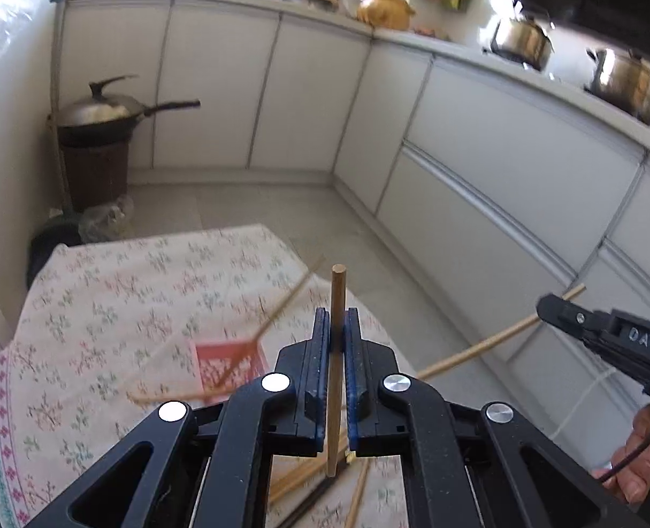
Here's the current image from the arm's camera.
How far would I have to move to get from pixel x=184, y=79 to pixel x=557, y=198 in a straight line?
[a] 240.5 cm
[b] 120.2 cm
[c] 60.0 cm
b
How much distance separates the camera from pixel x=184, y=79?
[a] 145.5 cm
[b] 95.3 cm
b
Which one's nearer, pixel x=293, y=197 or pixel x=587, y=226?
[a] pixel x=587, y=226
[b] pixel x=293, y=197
a
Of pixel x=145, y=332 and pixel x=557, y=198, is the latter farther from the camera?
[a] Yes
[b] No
a
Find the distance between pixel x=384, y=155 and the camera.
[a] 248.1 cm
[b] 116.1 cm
b
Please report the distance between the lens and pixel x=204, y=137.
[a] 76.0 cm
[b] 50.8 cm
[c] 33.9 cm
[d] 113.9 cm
d
